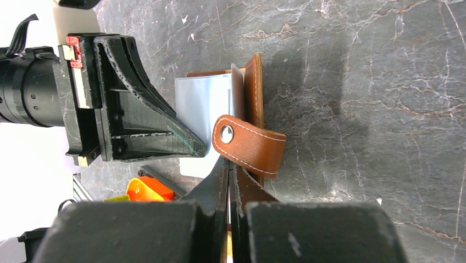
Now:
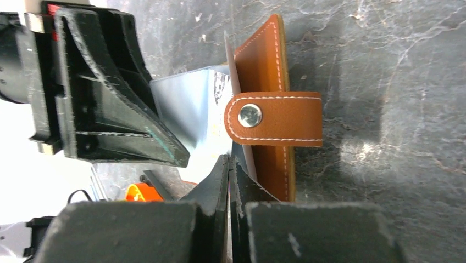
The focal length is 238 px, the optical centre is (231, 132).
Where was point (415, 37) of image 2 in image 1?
[361, 23]
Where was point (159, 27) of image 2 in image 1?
[142, 31]
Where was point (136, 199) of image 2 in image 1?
[137, 191]
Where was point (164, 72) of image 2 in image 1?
[153, 71]
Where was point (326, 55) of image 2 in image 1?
[301, 41]
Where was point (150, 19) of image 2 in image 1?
[131, 24]
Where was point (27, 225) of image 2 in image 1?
[19, 240]
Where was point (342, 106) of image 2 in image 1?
[317, 78]
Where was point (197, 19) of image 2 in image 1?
[183, 21]
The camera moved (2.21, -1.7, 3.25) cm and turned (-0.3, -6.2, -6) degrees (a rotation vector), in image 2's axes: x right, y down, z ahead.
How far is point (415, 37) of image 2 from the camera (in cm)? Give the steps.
Match in image 1: (361, 23)
Lens distortion: small
With the camera's turn undone = (361, 23) rotated by (0.3, 6.2, 6) degrees = (409, 30)
Parallax in y = 30 - 37 = -7 px, too small to triangulate
Depth by eye ≈ 9.4 cm
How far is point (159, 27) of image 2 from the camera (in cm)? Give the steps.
Match in image 1: (142, 31)
Lens distortion: small
With the camera's turn undone = (142, 31) rotated by (0.3, 6.2, 6) degrees = (181, 26)
Parallax in x = 181 - 159 = 22 px
Pixels from centre = 181 - 231 = -50 px
Depth = (focal length × move right - pixels from centre × move ahead) / parallax = (238 × 2.21 - (-50) × 3.25) / 22 = (525.98 - (-162.5)) / 22 = 688.48 / 22 = 31.3 cm
